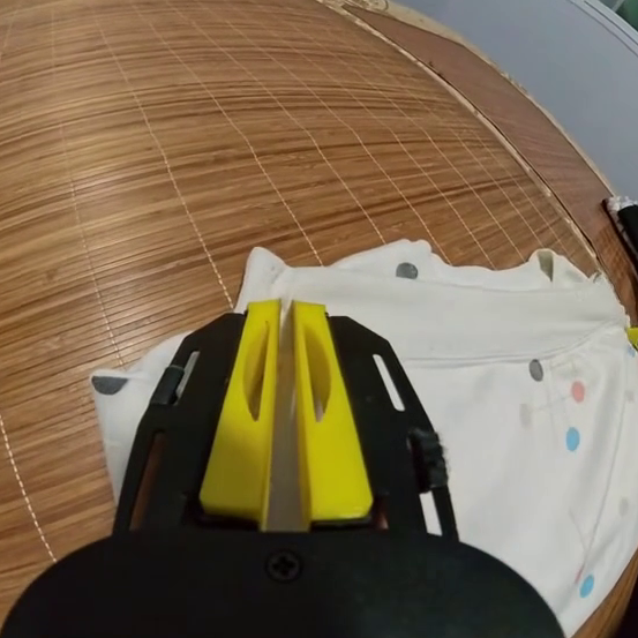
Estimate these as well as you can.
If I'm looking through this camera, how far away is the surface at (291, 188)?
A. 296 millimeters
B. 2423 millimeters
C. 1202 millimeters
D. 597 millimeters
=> A.
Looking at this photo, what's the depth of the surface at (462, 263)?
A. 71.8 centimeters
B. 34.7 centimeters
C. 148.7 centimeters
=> B.
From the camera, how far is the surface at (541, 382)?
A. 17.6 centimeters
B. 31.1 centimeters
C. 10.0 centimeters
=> B.
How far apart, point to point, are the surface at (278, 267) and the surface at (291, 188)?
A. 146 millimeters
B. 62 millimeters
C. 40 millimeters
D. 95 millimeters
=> D.
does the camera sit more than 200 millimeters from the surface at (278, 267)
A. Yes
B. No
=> A.
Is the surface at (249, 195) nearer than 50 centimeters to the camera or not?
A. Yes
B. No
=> A.
